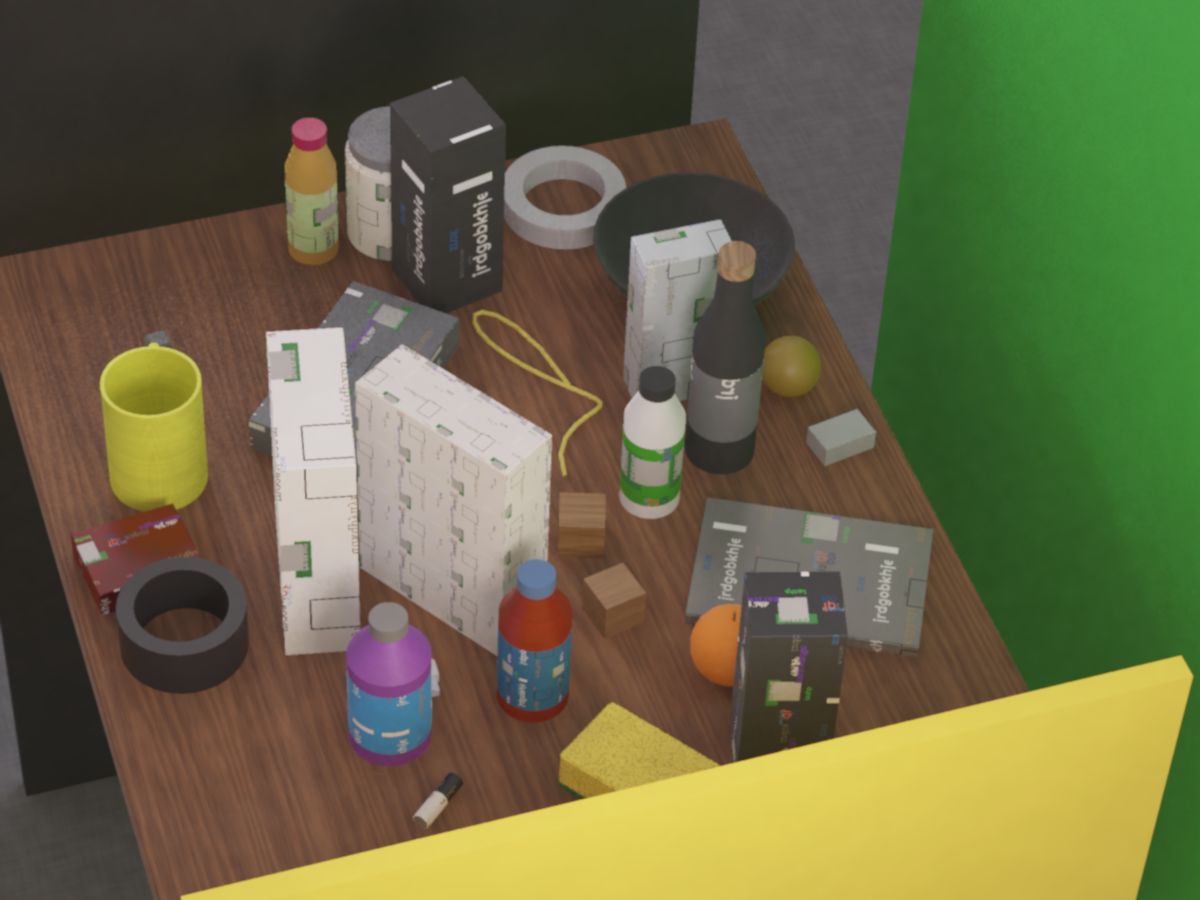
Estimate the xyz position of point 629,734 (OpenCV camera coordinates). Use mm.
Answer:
(23, 222, 2629)

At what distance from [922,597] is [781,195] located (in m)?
1.785

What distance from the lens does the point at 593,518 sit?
109.72 inches

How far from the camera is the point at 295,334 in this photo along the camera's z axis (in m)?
2.664

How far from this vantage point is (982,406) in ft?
10.684

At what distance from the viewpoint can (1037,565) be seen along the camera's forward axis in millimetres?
3203

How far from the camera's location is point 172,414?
2747 millimetres

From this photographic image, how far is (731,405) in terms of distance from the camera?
2.817m

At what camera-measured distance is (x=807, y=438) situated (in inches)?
114.23

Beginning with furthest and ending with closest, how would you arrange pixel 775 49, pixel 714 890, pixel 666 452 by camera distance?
pixel 775 49, pixel 666 452, pixel 714 890

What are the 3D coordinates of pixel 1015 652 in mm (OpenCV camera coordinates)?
(408, 199, 3310)

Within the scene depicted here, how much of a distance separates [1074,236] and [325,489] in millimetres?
756

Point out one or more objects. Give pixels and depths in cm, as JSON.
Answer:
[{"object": "block", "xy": [581, 525], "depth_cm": 278.1}, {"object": "bottle", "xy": [311, 195], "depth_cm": 297.6}]

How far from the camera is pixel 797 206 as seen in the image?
4485 mm

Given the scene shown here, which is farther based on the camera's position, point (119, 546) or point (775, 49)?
point (775, 49)

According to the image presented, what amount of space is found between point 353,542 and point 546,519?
15.5cm

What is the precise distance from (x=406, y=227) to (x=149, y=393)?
0.288m

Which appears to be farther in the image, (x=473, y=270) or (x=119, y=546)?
(x=473, y=270)
